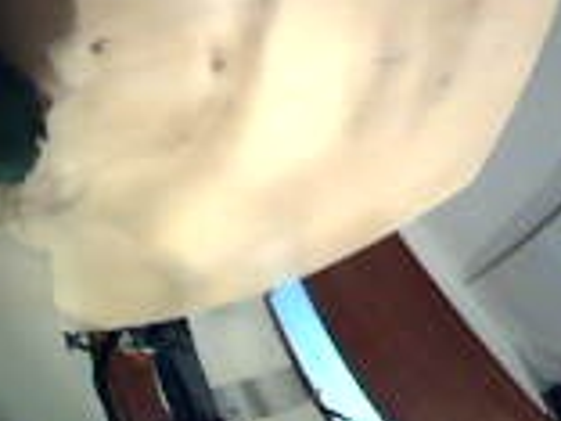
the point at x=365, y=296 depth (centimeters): 146.8
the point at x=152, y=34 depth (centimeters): 6.2
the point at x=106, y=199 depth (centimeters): 11.4
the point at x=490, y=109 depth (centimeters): 16.9
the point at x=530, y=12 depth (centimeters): 9.1
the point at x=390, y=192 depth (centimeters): 20.2
